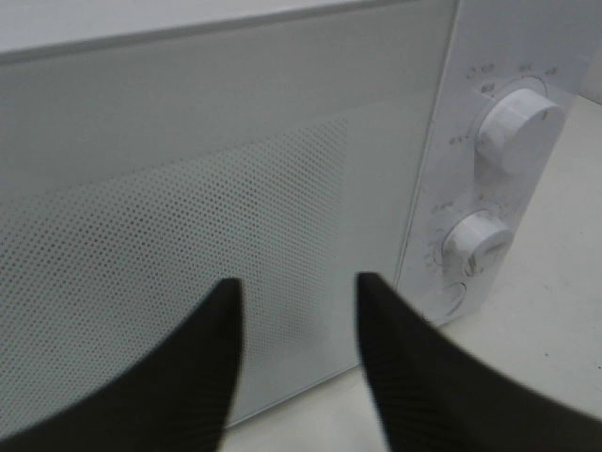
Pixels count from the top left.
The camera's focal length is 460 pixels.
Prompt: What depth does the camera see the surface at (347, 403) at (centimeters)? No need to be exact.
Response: roughly 31 cm

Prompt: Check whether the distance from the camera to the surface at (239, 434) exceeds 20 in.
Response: no

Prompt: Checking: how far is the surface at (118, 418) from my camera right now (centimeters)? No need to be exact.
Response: roughly 6 cm

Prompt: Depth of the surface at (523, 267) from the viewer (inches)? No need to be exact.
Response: roughly 16 in

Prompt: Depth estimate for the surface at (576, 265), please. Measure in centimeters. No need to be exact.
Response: roughly 40 cm

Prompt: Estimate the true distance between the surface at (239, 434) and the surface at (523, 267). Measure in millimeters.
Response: roughly 264 mm

